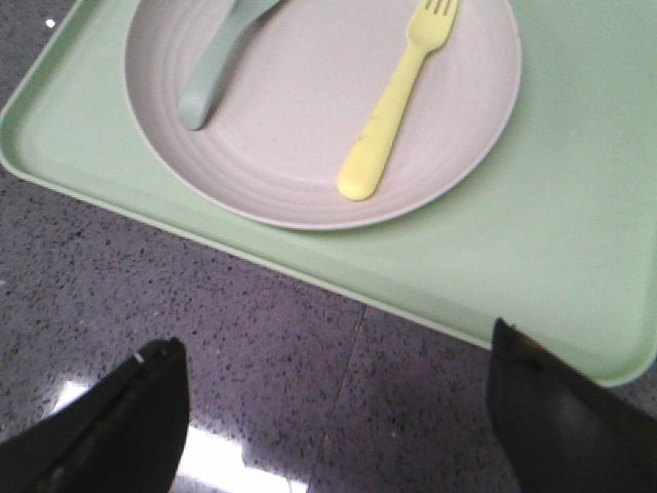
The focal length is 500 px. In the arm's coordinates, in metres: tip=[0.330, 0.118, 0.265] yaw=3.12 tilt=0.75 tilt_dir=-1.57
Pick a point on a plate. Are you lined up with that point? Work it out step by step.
Plate: pixel (311, 72)
Spot straight below the gripper: (346, 410)
Gap right in the image ≈ -0.014 m
Gap up in the image ≈ 0.198 m
Image right, in the arm's axes = (cos(yaw), sin(yaw)) = (cos(3.12), sin(3.12)) = (-1.000, 0.022)
Image up, in the arm's axes = (-sin(yaw), cos(yaw)) = (-0.022, -1.000)
Move = gap right × image right + gap up × image up = -0.014 × (-1.000, 0.022) + 0.198 × (-0.022, -1.000) = (0.010, -0.198) m
Target = tip + move = (0.330, 0.118) + (0.010, -0.198) = (0.340, -0.080) m
Distance to move = √(0.010² + (-0.198)²) = 0.198 m
Lined up (within 0.02 m)? 0.198 ≥ 0.02, so no
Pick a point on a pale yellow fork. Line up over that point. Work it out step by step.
Pale yellow fork: pixel (432, 21)
Spot straight below the gripper: (346, 410)
Gap right in the image ≈ 0.063 m
Gap up in the image ≈ 0.230 m
Image right, in the arm's axes = (cos(yaw), sin(yaw)) = (cos(3.12), sin(3.12)) = (-1.000, 0.022)
Image up, in the arm's axes = (-sin(yaw), cos(yaw)) = (-0.022, -1.000)
Move = gap right × image right + gap up × image up = 0.063 × (-1.000, 0.022) + 0.230 × (-0.022, -1.000) = (-0.068, -0.229) m
Target = tip + move = (0.330, 0.118) + (-0.068, -0.229) = (0.262, -0.111) m
Distance to move = √((-0.068)² + (-0.229)²) = 0.239 m
Lined up before moving (within 0.02 m)? 0.239 ≥ 0.02, so no
